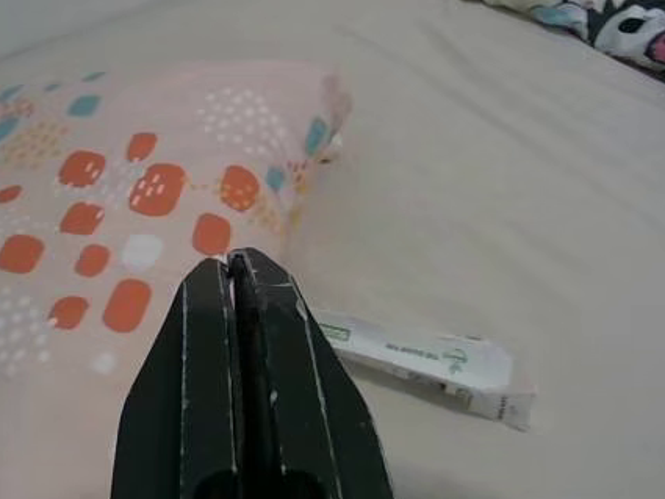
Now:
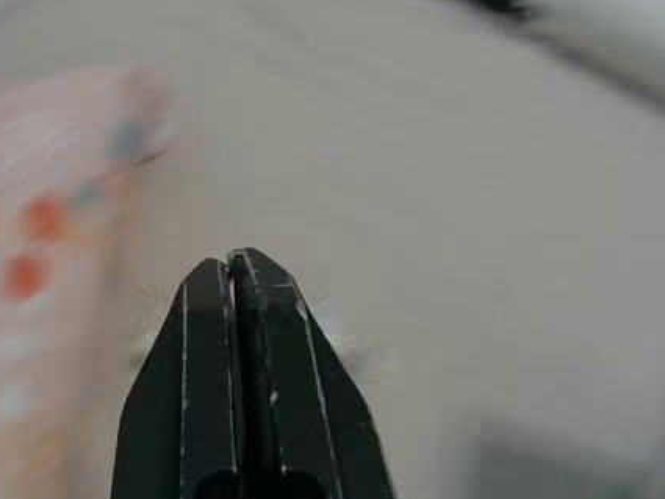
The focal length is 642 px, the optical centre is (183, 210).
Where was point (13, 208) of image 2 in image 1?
[209, 171]
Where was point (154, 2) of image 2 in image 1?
[336, 17]
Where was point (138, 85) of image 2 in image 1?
[335, 87]
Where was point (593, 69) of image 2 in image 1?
out of view
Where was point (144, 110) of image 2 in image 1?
[336, 112]
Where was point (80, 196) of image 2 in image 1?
[271, 176]
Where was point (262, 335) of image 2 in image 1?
on the gripper
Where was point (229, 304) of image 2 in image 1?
on the gripper
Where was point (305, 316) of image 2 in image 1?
on the gripper
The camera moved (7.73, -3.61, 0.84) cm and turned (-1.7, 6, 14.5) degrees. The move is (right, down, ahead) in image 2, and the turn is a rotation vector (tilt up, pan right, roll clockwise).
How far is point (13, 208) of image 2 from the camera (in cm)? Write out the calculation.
In image 1: (209, 171)
Lens distortion: small
With the camera's turn undone = (209, 171) rotated by (1.7, -6, -14.5) degrees = (129, 155)
Shift in x = 129 - 13 = 116 px
Pixels from centre = 129 - 183 = -54 px
Depth = (focal length * move right - pixels from centre * move ahead) / shift = (642 * 7.73 - (-54) * 0.84) / 116 = (4962.66 - (-45.36)) / 116 = 5008.02 / 116 = 43.2 cm
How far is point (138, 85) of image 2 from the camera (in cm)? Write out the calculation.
In image 1: (335, 87)
Lens distortion: small
With the camera's turn undone = (335, 87) rotated by (1.7, -6, -14.5) degrees = (230, 44)
Shift in x = 230 - 138 = 92 px
Pixels from centre = 230 - 183 = 47 px
Depth = (focal length * move right - pixels from centre * move ahead) / shift = (642 * 7.73 - 47 * 0.84) / 92 = (4962.66 - 39.48) / 92 = 4923.18 / 92 = 53.5 cm
